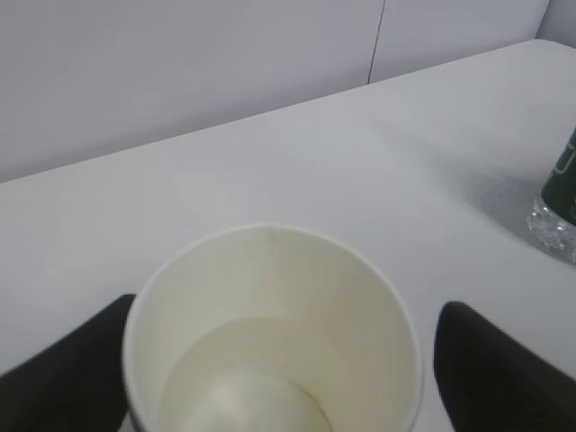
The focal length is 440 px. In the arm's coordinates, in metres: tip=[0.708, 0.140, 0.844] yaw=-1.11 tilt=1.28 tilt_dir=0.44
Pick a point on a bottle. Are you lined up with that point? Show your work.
Bottle: pixel (553, 216)
Where the gripper would land, going straight down: (284, 420)
Offset right in the image ~ 0.162 m
Offset up in the image ~ 0.134 m
Image right, in the arm's axes = (cos(yaw), sin(yaw)) = (cos(-1.11), sin(-1.11)) = (0.445, -0.896)
Image up, in the arm's axes = (-sin(yaw), cos(yaw)) = (0.896, 0.445)
Move = offset right * image right + offset up * image up = 0.162 * (0.445, -0.896) + 0.134 * (0.896, 0.445) = (0.192, -0.086) m
Goal = tip + move = (0.708, 0.140) + (0.192, -0.086) = (0.900, 0.054) m
Distance to move = sqrt(0.192**2 + (-0.086)**2) = 0.210 m
Lined up (within 0.02 m)? 0.210 >= 0.02, so no
